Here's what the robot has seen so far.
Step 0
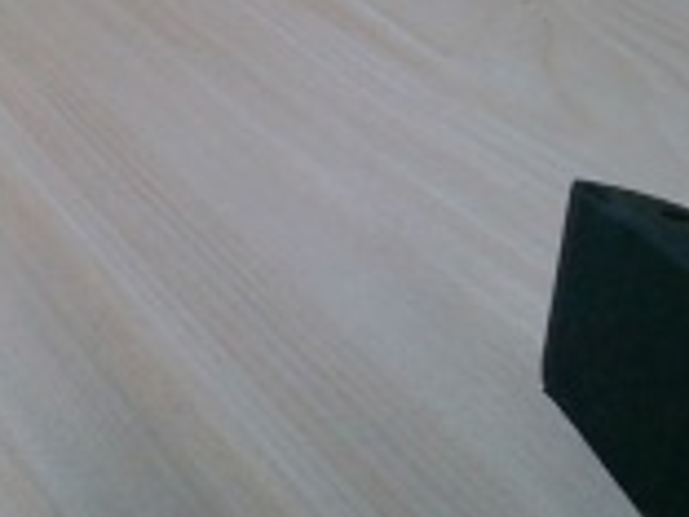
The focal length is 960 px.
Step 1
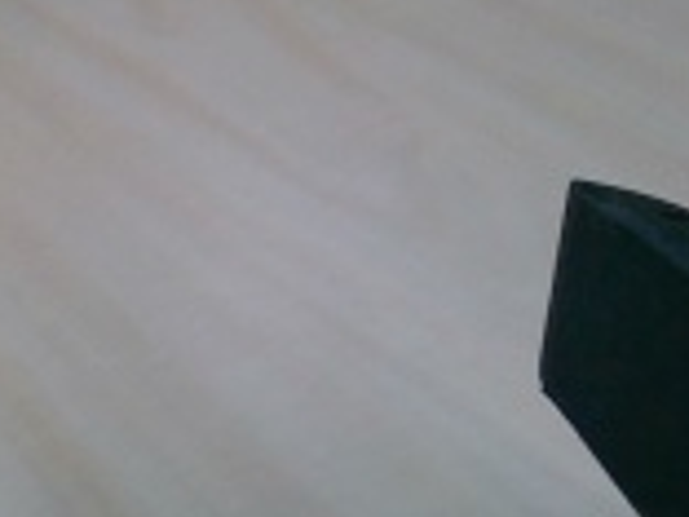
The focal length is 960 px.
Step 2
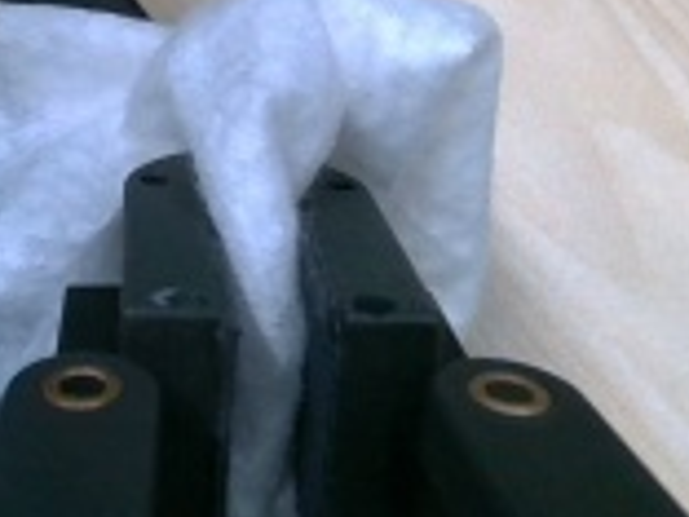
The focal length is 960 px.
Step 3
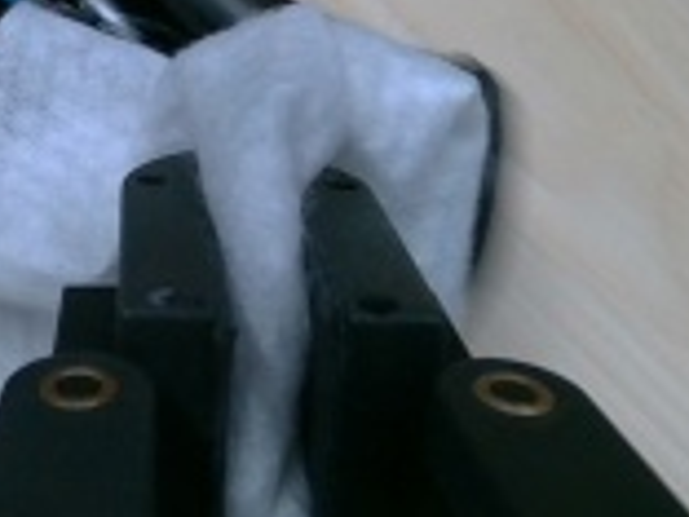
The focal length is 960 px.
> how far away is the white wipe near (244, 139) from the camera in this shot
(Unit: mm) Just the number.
86
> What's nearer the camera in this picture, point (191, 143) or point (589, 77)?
point (191, 143)
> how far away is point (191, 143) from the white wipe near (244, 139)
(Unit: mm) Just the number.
6
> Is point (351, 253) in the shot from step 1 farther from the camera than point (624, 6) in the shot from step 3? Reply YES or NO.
YES.
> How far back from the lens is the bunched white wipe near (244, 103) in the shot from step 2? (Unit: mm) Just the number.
84
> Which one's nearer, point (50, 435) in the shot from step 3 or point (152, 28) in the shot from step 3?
point (50, 435) in the shot from step 3
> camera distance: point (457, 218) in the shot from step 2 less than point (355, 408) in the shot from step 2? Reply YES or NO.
NO.
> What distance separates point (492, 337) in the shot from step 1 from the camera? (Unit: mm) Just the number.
216
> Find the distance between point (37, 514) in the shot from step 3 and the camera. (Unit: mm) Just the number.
54
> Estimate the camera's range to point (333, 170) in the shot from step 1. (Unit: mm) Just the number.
245
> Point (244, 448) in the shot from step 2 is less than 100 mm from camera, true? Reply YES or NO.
YES.
